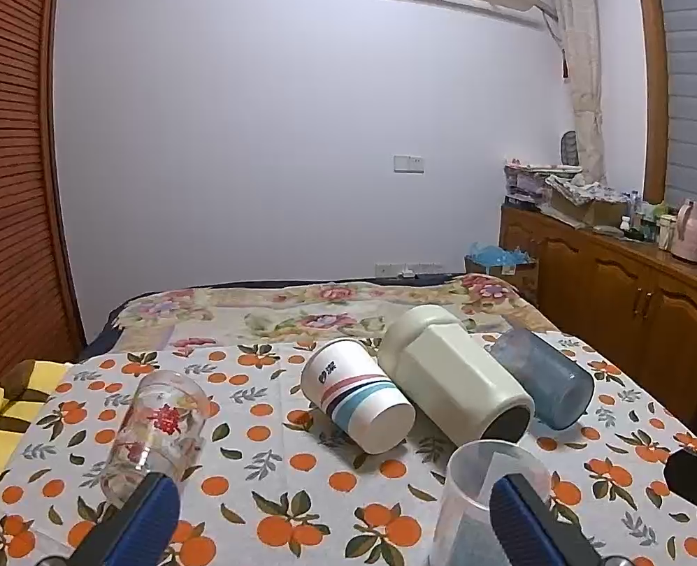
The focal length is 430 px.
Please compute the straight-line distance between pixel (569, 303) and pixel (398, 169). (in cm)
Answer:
111.7 cm
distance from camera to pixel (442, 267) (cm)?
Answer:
250.6 cm
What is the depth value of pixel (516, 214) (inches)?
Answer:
90.5 in
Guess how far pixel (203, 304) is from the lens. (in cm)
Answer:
133.0 cm
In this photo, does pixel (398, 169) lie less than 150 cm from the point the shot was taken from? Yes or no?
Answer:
no
